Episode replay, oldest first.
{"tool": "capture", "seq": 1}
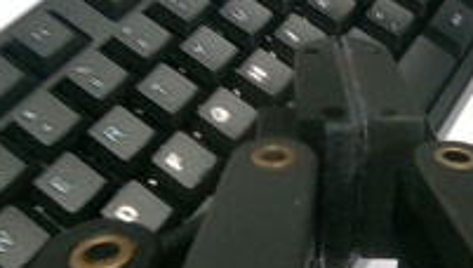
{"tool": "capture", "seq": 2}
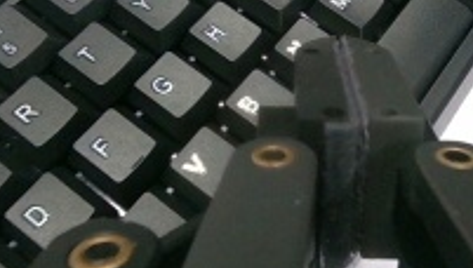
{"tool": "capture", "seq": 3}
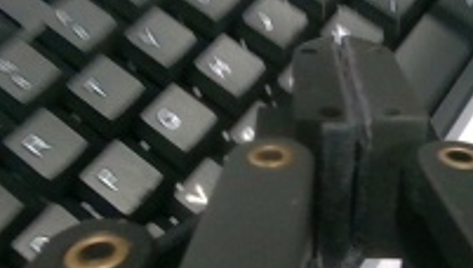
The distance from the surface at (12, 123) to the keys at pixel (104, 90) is 0.022 m.
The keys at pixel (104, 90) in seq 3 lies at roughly 0.128 m from the camera.
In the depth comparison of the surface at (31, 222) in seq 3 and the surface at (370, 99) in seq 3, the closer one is the surface at (370, 99) in seq 3.
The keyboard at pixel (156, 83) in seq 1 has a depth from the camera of 0.155 m.
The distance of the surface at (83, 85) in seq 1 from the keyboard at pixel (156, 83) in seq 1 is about 0.020 m.
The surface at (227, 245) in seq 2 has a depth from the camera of 0.062 m.
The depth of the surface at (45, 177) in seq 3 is 0.119 m.
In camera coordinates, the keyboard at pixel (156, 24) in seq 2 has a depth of 0.127 m.
